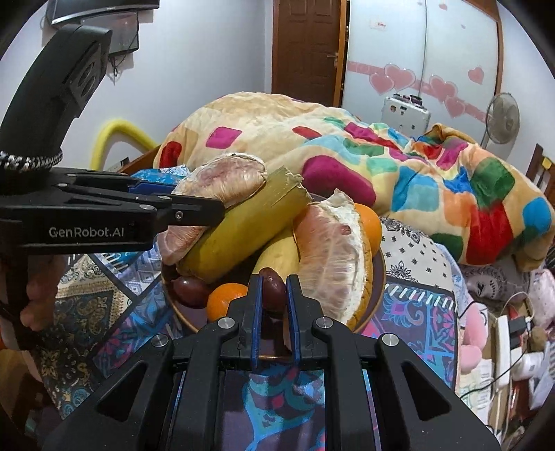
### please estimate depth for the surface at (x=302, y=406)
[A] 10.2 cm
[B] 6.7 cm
A

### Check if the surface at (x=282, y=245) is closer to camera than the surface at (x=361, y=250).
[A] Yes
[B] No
B

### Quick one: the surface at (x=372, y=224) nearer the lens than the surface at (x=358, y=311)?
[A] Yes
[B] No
B

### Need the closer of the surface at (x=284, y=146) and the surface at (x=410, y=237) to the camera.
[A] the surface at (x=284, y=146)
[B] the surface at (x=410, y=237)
B

